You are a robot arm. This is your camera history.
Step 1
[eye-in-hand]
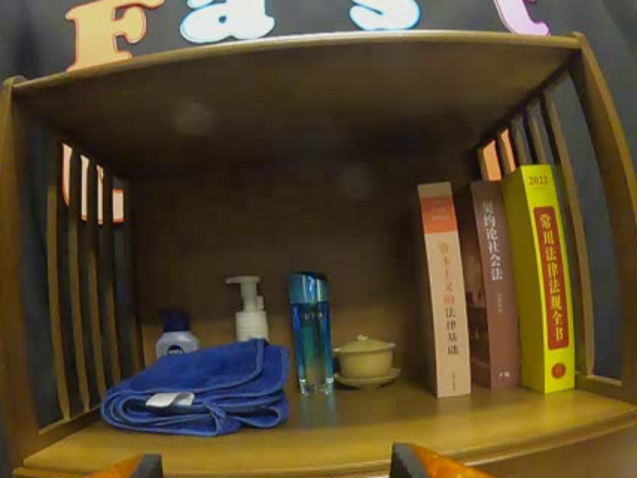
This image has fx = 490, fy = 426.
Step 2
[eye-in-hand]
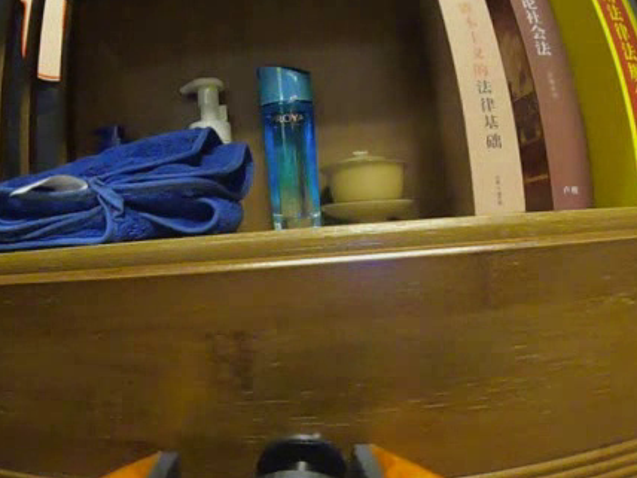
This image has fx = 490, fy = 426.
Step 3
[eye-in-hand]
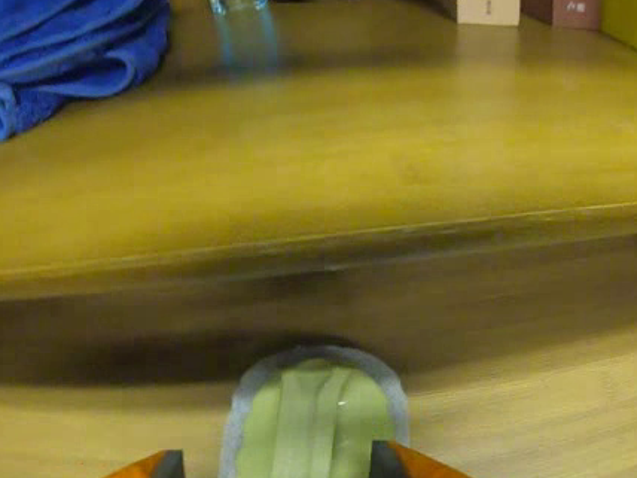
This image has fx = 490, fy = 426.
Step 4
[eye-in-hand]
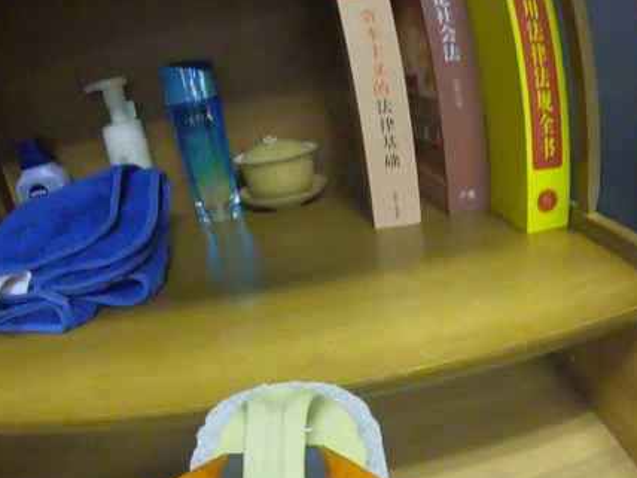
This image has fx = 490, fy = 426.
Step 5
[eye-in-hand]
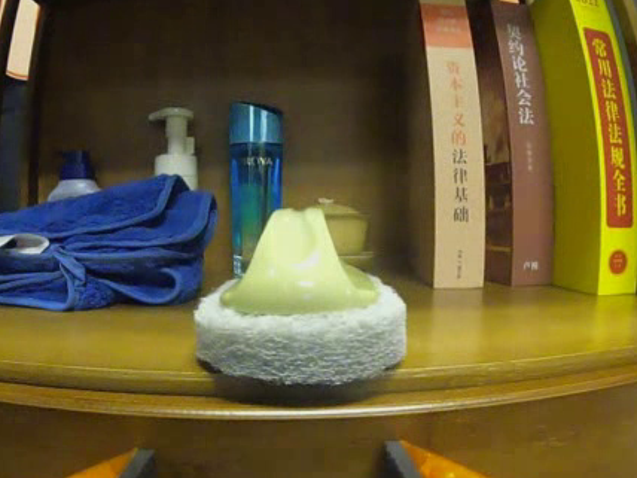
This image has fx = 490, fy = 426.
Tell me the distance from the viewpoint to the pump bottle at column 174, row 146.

19.6 inches

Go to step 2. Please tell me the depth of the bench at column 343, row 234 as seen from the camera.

6.5 inches

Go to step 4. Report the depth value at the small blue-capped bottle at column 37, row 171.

19.1 inches

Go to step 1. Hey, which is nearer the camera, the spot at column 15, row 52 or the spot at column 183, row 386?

The spot at column 183, row 386

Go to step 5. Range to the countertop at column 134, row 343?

7.8 inches

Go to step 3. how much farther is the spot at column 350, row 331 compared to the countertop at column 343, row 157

3.1 inches

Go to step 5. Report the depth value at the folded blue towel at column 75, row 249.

10.9 inches

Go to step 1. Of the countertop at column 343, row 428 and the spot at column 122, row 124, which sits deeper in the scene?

The spot at column 122, row 124

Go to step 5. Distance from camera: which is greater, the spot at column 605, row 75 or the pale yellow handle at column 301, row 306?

The spot at column 605, row 75

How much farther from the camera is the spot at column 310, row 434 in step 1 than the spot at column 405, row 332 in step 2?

11.0 inches

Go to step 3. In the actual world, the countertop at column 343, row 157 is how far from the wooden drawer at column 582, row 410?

6.8 inches

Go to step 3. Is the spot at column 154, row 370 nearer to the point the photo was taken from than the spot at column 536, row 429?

No

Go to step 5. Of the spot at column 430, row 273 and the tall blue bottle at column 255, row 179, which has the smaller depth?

The spot at column 430, row 273

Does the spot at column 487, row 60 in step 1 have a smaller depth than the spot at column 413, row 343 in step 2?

No

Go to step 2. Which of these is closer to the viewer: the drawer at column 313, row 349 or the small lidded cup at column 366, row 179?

The drawer

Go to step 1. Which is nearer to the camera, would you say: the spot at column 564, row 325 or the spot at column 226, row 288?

The spot at column 564, row 325

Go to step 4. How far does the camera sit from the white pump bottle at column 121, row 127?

19.2 inches

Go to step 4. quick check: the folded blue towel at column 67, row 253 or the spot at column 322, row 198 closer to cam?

The folded blue towel at column 67, row 253

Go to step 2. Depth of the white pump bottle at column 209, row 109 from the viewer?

19.6 inches

